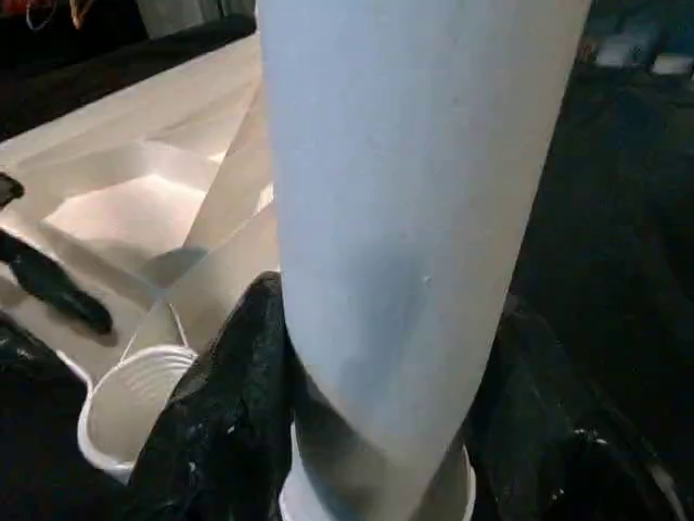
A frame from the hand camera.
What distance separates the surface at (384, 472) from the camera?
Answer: 7.6 cm
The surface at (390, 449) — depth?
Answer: 7.3 cm
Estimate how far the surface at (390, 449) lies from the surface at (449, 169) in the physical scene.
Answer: 5.0 cm
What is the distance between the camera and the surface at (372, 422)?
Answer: 6.9 cm
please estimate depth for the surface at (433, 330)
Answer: 6.0 cm
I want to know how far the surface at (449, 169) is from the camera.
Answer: 4.7 cm
